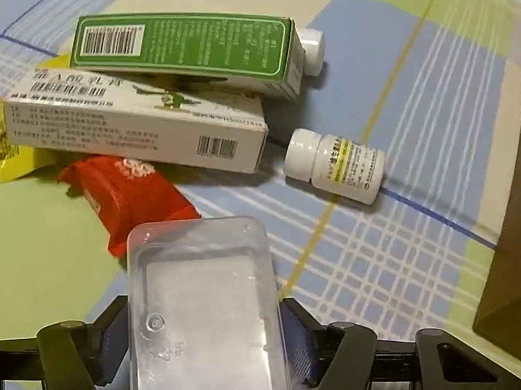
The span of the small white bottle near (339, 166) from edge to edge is 27 millimeters.
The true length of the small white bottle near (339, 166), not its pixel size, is 47 millimeters.
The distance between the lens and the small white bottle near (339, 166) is 184 millimeters.
